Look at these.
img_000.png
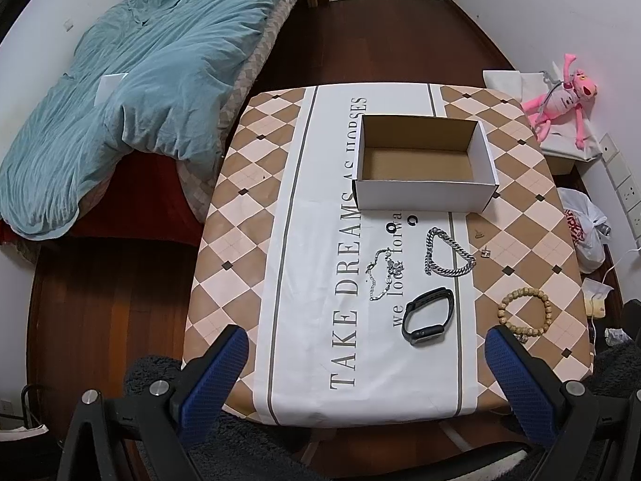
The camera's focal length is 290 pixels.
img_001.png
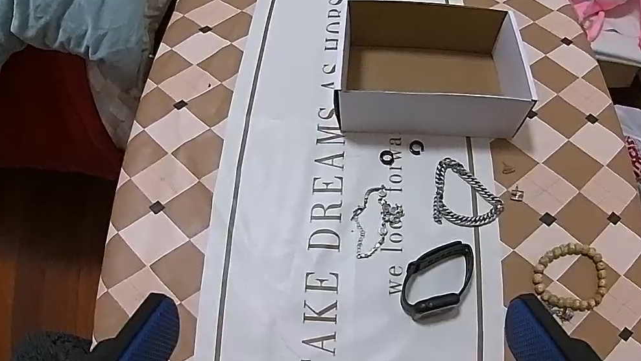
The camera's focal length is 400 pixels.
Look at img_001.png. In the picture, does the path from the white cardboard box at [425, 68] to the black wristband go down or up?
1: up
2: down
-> 2
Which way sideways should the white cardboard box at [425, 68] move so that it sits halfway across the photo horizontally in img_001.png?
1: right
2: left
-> 2
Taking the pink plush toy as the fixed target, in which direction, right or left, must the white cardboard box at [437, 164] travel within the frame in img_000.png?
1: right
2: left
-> 1
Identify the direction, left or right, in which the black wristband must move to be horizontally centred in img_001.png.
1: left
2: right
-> 1
